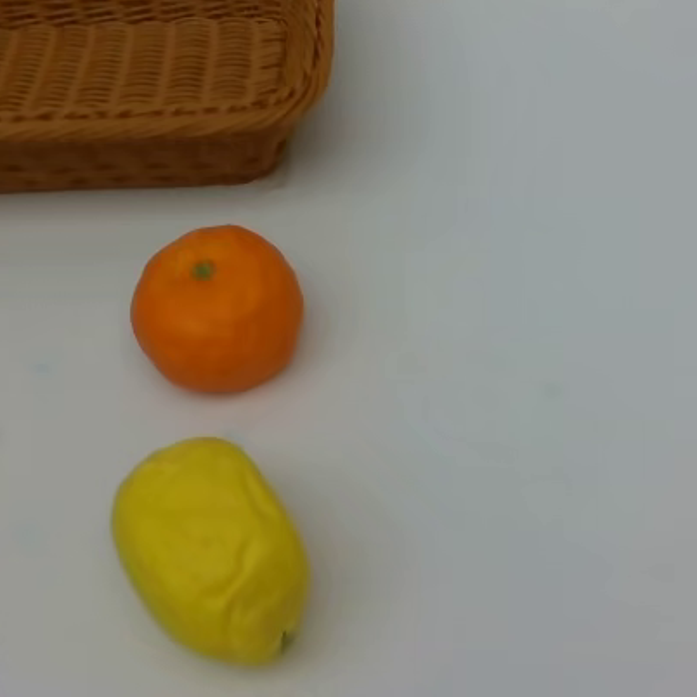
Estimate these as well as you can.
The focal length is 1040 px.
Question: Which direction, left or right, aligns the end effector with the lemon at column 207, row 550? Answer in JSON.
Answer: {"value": "left"}

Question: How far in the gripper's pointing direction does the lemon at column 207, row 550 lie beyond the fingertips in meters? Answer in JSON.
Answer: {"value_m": 0.187}

